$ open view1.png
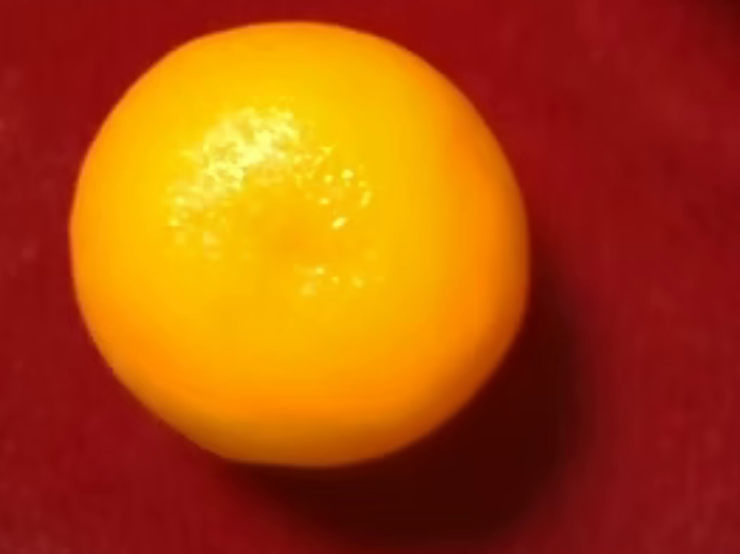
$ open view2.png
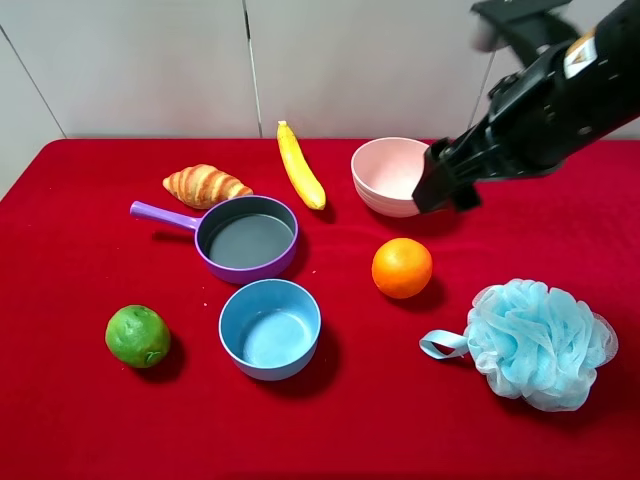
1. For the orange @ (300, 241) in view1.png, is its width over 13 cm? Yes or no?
No
